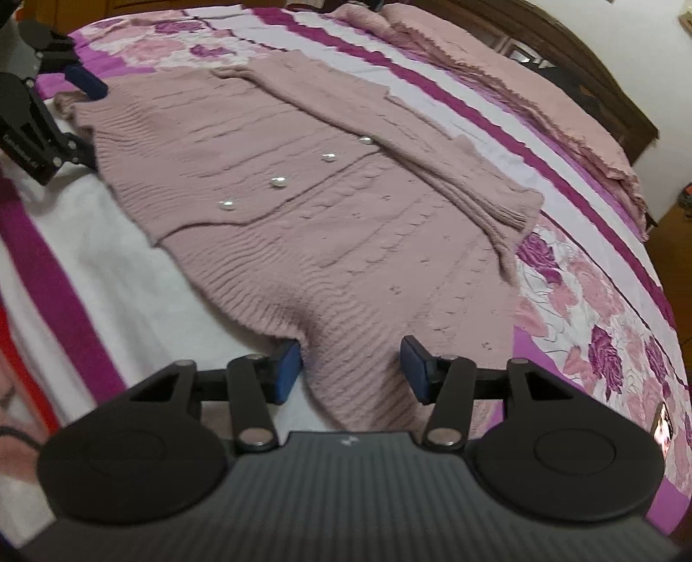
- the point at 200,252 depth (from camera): 169 millimeters
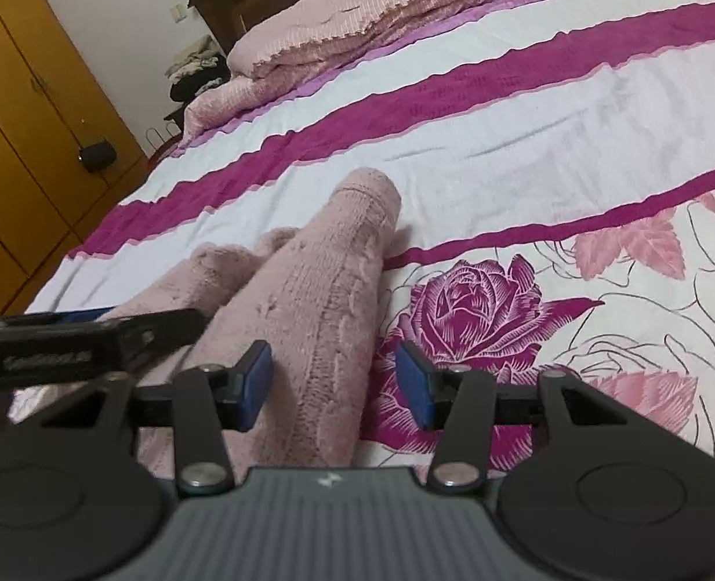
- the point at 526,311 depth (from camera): 198 millimeters
